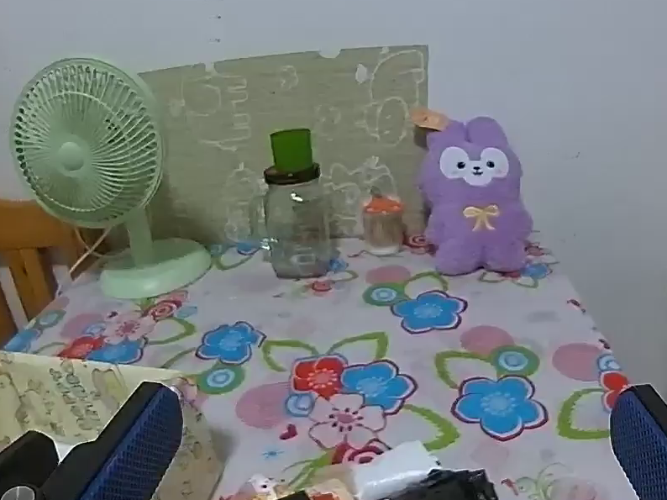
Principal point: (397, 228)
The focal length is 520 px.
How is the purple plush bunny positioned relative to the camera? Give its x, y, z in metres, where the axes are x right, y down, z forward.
0.108, -0.021, 0.647
